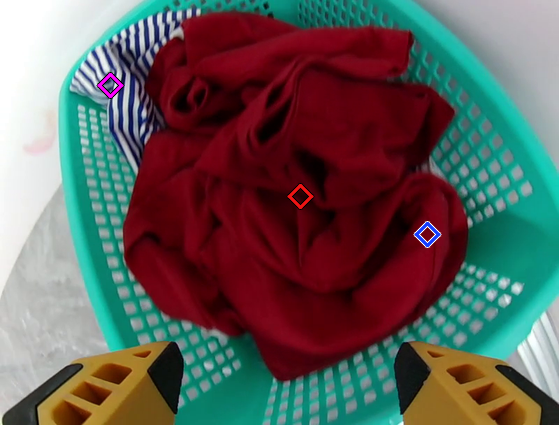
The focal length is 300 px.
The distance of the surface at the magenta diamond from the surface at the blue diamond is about 9.8 inches.
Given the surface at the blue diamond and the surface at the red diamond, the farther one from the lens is the surface at the red diamond.
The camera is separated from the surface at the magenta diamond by 7.3 inches.
